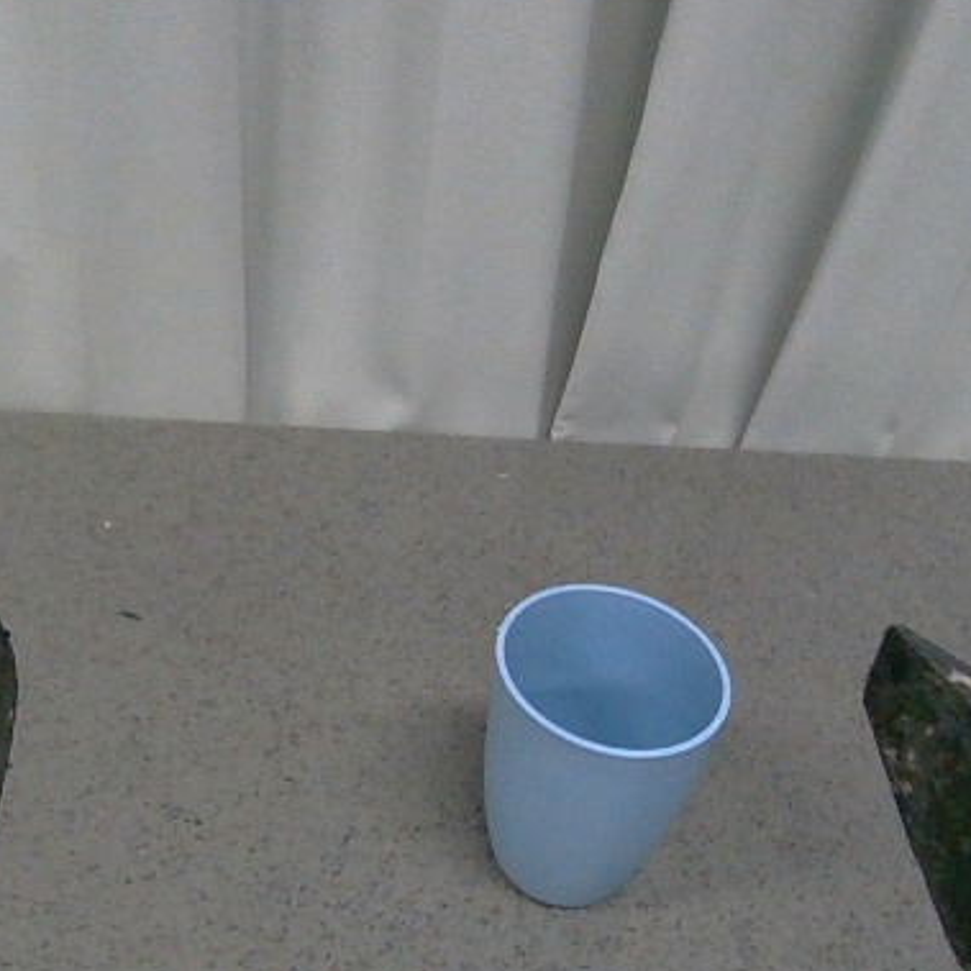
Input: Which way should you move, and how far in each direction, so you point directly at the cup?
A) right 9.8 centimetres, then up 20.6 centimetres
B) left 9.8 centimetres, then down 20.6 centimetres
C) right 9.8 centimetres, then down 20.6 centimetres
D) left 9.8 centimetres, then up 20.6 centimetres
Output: C)
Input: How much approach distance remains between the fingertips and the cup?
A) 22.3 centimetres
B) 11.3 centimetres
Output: A)
